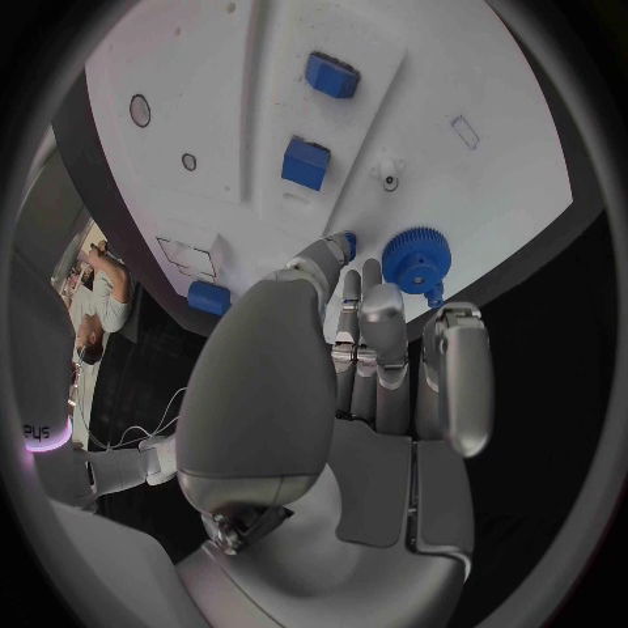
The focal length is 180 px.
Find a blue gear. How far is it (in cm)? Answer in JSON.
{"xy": [418, 261], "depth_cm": 11.9}
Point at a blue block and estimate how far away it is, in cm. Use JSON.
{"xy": [304, 164], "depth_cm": 7.5}
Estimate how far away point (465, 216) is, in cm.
9.4
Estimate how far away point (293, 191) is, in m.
0.105
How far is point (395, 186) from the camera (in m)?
0.082
